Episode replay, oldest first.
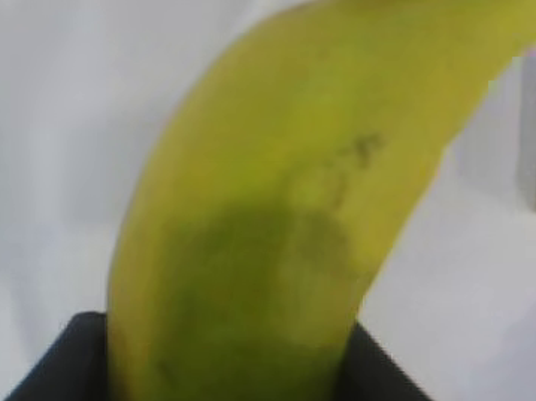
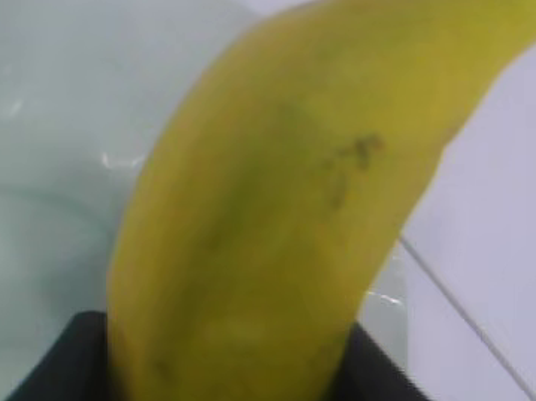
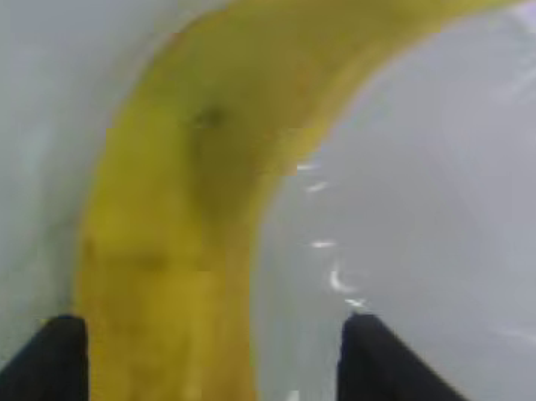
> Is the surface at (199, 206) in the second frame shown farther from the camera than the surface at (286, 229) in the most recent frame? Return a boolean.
False
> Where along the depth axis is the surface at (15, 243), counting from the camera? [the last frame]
16.8 centimeters.
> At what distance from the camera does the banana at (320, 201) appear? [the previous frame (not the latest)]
8.9 centimeters.
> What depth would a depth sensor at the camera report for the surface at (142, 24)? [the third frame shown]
18.4 centimeters.
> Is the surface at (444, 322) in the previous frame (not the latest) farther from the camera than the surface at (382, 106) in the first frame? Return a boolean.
True
